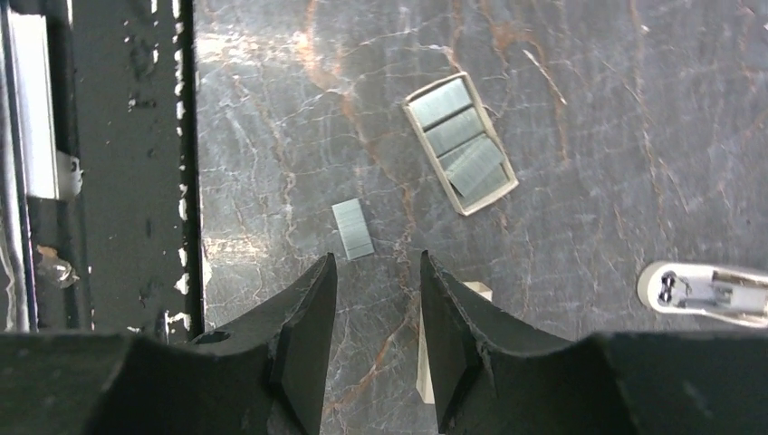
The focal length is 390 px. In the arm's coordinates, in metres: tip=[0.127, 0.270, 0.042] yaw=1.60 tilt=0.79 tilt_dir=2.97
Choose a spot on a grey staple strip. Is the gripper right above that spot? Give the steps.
Grey staple strip: at (348, 212)
Where the gripper would land: (364, 247)
Gap right in the image ≈ -0.008 m
Gap up in the image ≈ 0.016 m
Image right, in the arm's axes = (cos(yaw), sin(yaw)) = (cos(1.60), sin(1.60)) = (-0.029, 1.000)
Image up, in the arm's axes = (-sin(yaw), cos(yaw)) = (-1.000, -0.029)
Move = gap right * image right + gap up * image up = -0.008 * (-0.029, 1.000) + 0.016 * (-1.000, -0.029) = (-0.016, -0.008) m
Goal = tip + move = (0.127, 0.270) + (-0.016, -0.008) = (0.111, 0.262) m
Length of the move = sqrt((-0.016)^2 + (-0.008)^2) = 0.018 m
Lined up (within 0.02 m)? 0.018 < 0.02, so yes
